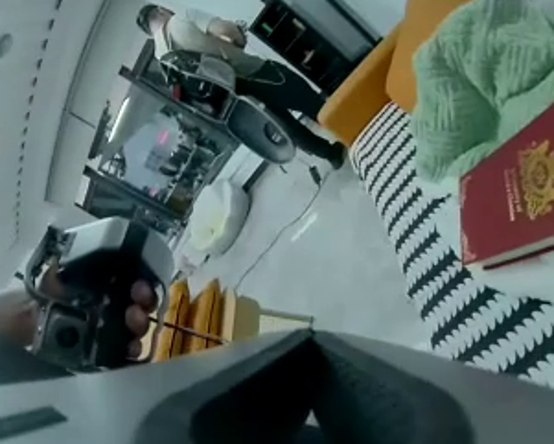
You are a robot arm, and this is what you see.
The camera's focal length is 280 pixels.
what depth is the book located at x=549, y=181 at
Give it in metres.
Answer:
Roughly 0.24 m
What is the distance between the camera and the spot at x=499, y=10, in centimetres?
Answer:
Roughly 29 cm
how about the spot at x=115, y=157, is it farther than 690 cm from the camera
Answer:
No
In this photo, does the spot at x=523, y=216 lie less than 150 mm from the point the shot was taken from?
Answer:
No
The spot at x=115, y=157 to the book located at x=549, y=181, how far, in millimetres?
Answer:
Roughly 4287 mm
